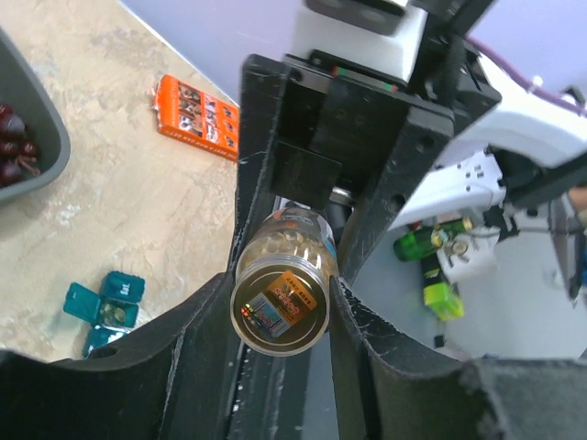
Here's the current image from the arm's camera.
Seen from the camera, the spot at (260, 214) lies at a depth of 202 millimetres.
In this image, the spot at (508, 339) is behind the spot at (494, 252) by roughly 1296 millimetres.
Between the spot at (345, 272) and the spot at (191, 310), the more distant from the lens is the spot at (345, 272).
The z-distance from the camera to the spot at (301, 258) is 144 millimetres.
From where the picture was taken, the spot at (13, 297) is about 323 millimetres away.
